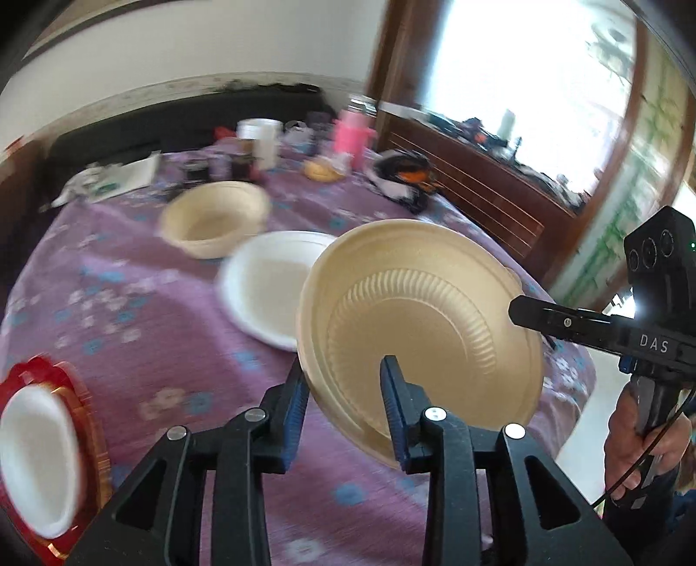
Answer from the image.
How far into the scene is the spot at pixel 478,384, counting from the camera? Answer: 15.7 cm.
What's the distance between the spot at pixel 354,461 and the spot at pixel 492,307? Answer: 15.7 cm.
camera to the spot at pixel 408,174 distance pls Answer: 51.5 cm.
Could you tell me how far apart the spot at pixel 121,282 and the spot at pixel 459,227 really are? Answer: 57.2 cm.
Say how far the spot at pixel 478,384 is from the spot at pixel 368,284. Answer: 10.1 cm.
Now determine: the spot at pixel 459,227 or the spot at pixel 121,282, which is farther from the camera? Answer: The spot at pixel 459,227.
I want to know how far the spot at pixel 368,284 is from the camera. Answer: 16.9 cm.
